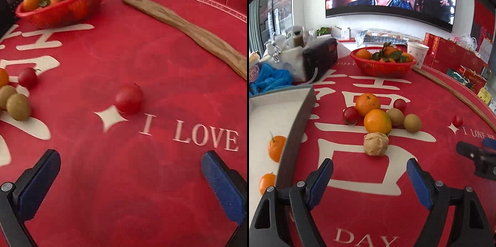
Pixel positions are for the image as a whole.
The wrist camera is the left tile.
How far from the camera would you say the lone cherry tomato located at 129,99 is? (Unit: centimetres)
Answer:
It's about 13.0 cm away.
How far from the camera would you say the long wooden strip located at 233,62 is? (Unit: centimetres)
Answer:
It's about 15.3 cm away.
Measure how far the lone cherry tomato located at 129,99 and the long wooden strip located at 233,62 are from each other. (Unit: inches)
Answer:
Approximately 4.7 in.
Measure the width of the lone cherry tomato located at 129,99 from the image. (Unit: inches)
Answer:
It's about 0.9 in across.
